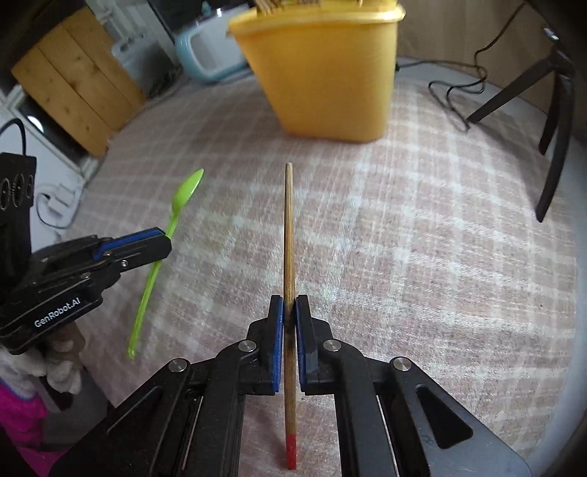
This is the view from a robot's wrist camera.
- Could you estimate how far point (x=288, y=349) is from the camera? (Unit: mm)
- Somewhere near 110 mm.
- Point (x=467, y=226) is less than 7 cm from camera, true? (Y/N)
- N
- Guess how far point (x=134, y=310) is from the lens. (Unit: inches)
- That's 7.9 in.
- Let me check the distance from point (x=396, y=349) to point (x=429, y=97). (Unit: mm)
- Estimated: 300 mm.
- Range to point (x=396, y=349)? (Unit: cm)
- It's roughly 13.2 cm from the lens.
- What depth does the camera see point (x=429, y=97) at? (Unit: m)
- Its depth is about 0.210 m.
